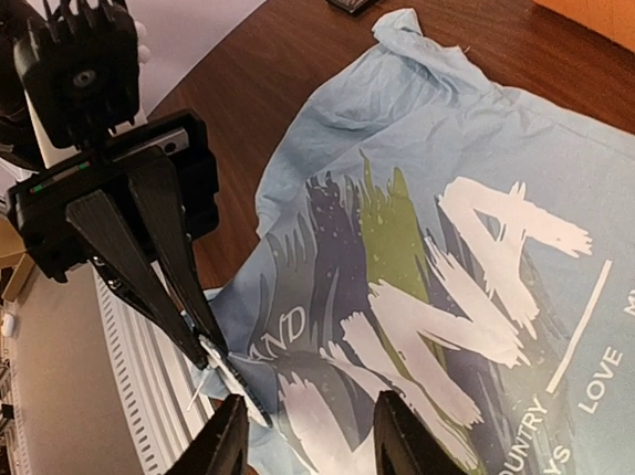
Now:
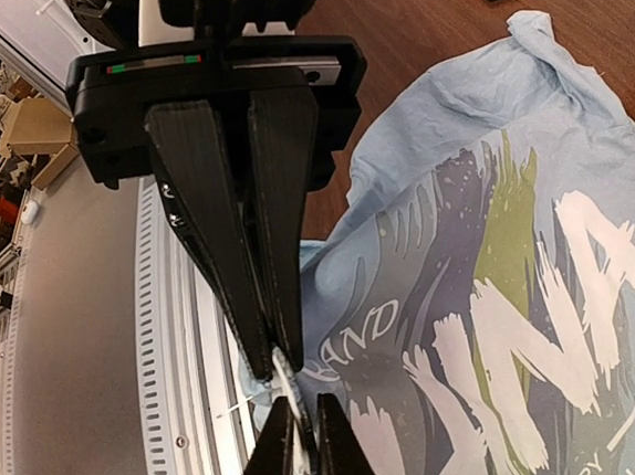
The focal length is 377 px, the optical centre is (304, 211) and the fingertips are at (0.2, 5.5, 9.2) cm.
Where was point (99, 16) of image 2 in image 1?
[10, 150]
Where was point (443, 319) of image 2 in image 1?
[348, 318]
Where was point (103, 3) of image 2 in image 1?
[9, 144]
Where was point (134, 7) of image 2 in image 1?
[34, 142]
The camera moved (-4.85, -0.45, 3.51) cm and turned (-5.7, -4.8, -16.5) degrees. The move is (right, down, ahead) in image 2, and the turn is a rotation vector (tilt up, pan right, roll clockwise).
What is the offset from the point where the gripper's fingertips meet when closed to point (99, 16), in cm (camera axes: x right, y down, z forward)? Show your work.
Match in image 1: (10, 150)
Lens distortion: large, but it mostly cancels out here
With the camera's turn undone = (10, 150) rotated by (5.7, 4.8, 16.5) degrees = (83, 41)
Shift in y = 41 - 16 = 25 px
Pixels from centre = 41 - 211 = -170 px
Depth = (focal length * move down - pixels from centre * move ahead) / shift = (377 * (-0.45) - (-170) * 3.51) / 25 = (-169.65 - (-596.7)) / 25 = 427.05 / 25 = 17.1 cm
Right of the camera: about -11.6 cm
Down from the camera: about -11.0 cm
Offset = (right, down, depth) - fingertips = (-11.6, -11.0, 17.1) - (0.2, 5.5, 9.2) = (-11.8, -16.5, 7.9) cm
Between the fingers? no
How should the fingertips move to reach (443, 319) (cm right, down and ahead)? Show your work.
Match in image 1: (348, 318)
Lens distortion: too large to triangulate
Depth by eye: about 22.7 cm
Right of the camera: about 9.1 cm
Down from the camera: about 7.1 cm
Offset = (right, down, depth) - fingertips = (9.1, 7.1, 22.7) - (0.2, 5.5, 9.2) = (8.9, 1.6, 13.5) cm
Between the fingers? no
